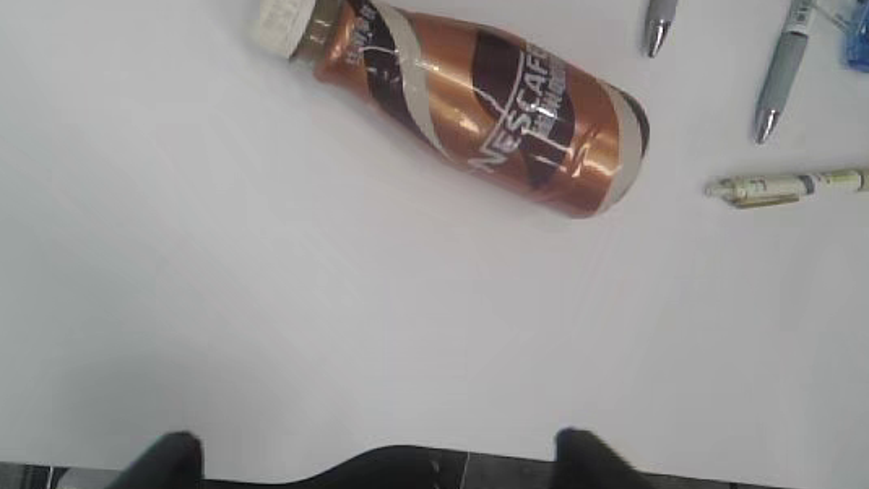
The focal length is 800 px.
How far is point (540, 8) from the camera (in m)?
0.36
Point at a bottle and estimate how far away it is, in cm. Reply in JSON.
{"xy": [499, 106], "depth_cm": 30.2}
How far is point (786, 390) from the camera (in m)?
0.45
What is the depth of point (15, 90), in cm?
29.6
